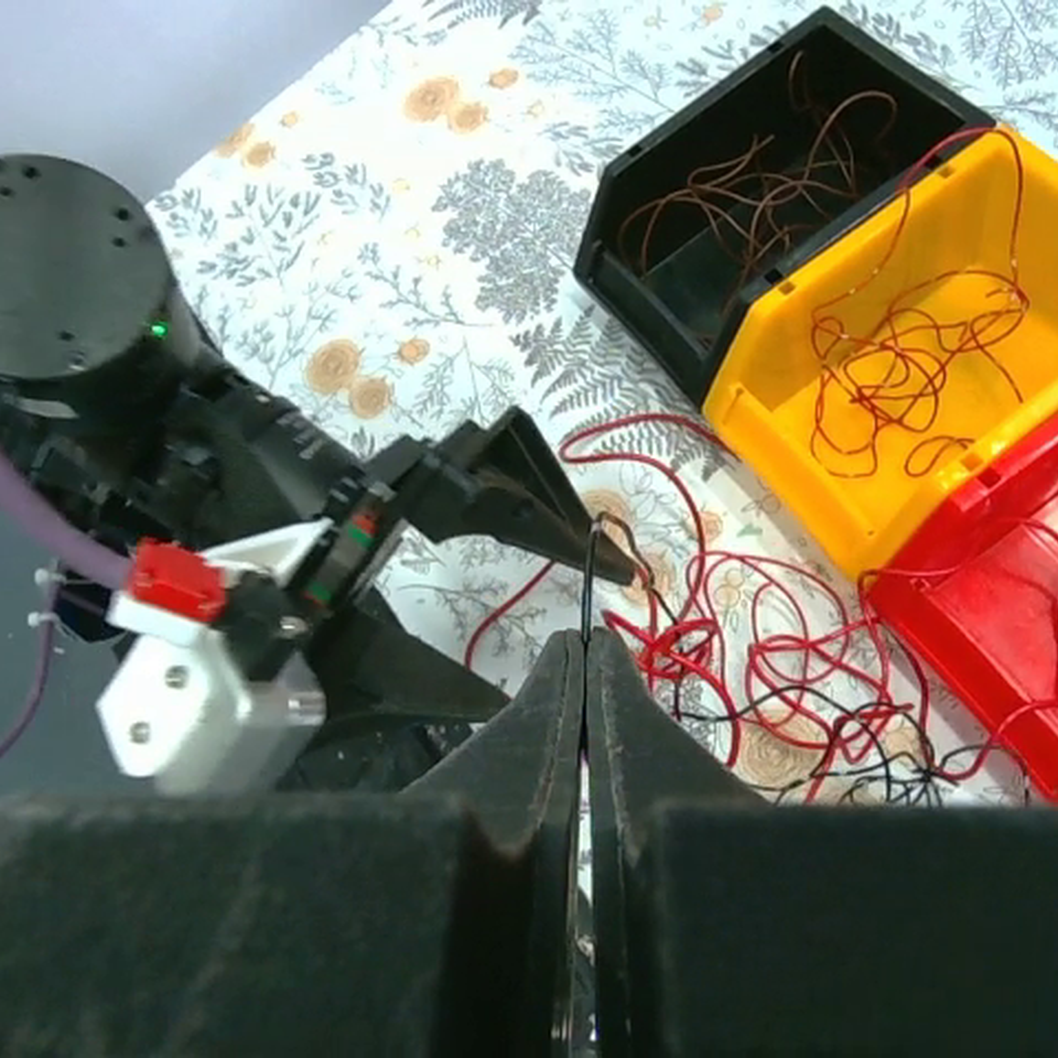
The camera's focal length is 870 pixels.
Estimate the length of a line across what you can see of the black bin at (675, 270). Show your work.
Actual span: about 18.1 cm
Edges: (618, 318), (893, 54)
Span in pixels = sqrt((893 - 618)^2 + (318 - 54)^2) = 381 px
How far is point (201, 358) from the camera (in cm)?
25.1
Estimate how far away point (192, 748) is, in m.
0.196
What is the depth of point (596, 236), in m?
0.458
